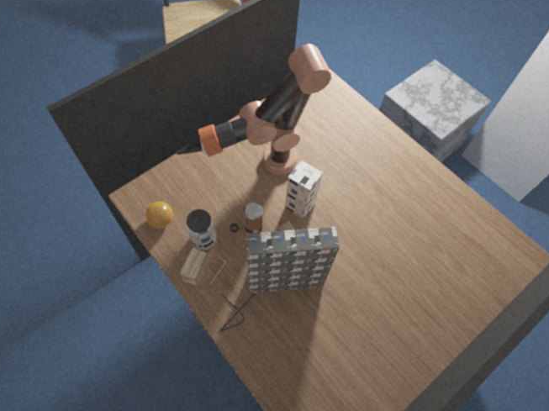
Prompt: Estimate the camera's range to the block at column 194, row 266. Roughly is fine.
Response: About 1.2 metres

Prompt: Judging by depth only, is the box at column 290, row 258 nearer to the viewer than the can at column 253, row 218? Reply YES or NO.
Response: YES

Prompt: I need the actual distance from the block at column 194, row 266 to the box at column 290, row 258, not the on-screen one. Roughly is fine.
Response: About 0.3 metres

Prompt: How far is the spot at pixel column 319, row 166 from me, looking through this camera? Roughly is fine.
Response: About 1.5 metres

